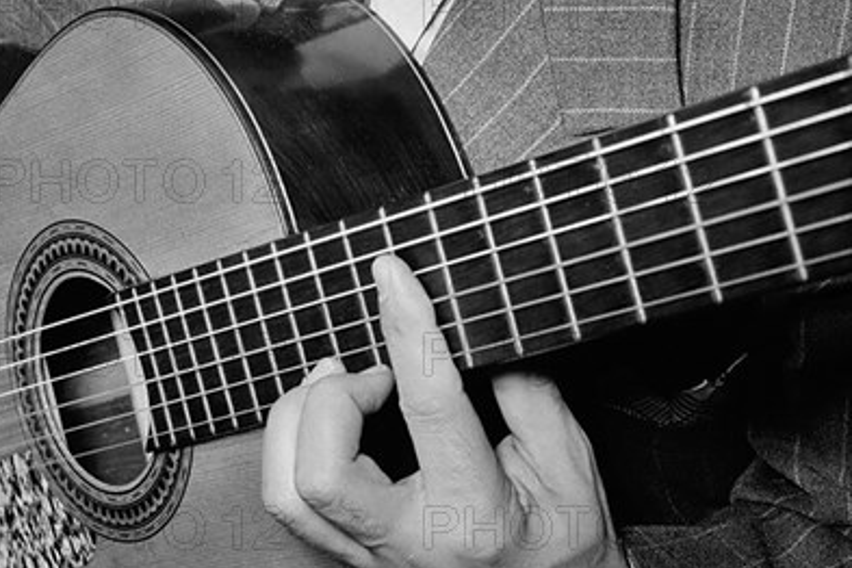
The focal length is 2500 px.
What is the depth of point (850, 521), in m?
0.907
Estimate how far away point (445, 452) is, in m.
0.858
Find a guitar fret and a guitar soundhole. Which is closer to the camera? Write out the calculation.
Guitar fret: at (777, 181), depth ≈ 76.0 cm
Guitar soundhole: at (87, 384), depth ≈ 104.1 cm
Depths: 76.0 < 104.1
Closer to the camera: guitar fret
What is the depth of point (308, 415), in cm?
86.7
